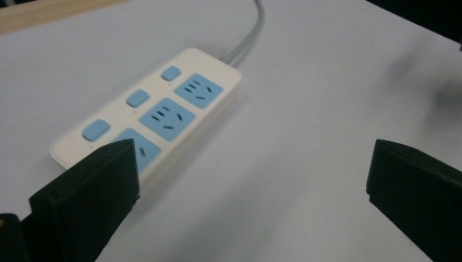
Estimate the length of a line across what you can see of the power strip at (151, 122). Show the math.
Physical size ≈ 7.5 cm
Endpoints: (127, 89), (177, 158)
Size in pixels = √((177 - 127)² + (158 - 89)²) = 85 px
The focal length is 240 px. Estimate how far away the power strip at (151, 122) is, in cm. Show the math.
Distance = focal length · physical size / size in pixels = 240 · 7.5 / 85 = 21.2 cm
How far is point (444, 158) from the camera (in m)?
0.257
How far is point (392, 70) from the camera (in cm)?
34.0
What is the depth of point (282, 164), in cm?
22.2
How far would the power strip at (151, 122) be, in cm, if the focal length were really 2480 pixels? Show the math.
Distance = focal length · physical size / size in pixels = 2480 · 7.5 / 85 = 218.8 cm
